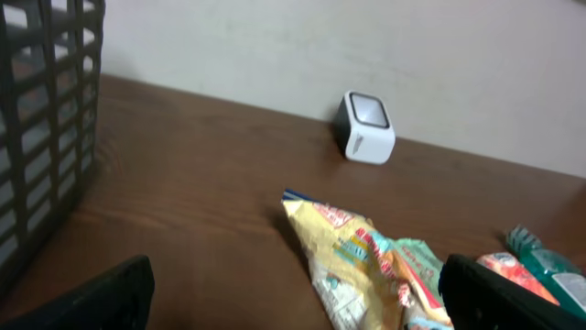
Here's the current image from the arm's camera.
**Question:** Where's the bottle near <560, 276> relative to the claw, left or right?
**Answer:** Right

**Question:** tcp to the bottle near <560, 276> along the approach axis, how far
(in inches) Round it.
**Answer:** 8 inches

